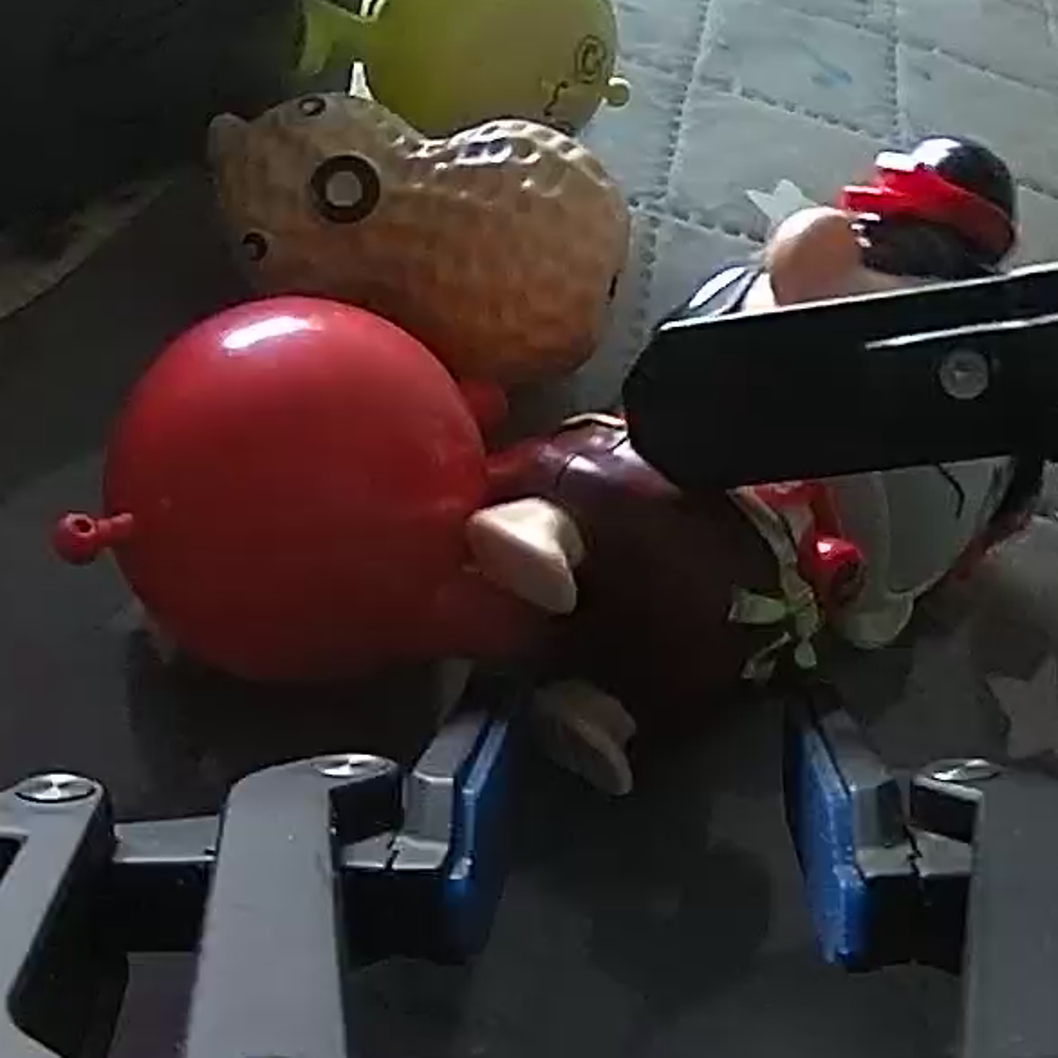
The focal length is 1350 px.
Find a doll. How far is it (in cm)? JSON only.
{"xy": [900, 221], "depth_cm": 17.8}
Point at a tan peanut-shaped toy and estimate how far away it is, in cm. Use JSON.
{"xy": [436, 230], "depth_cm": 19.0}
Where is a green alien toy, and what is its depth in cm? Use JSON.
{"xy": [499, 11], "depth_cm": 23.2}
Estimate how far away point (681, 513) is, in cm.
15.4
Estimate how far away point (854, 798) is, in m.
0.112
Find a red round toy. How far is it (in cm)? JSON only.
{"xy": [291, 484], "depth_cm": 14.3}
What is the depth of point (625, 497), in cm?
15.4
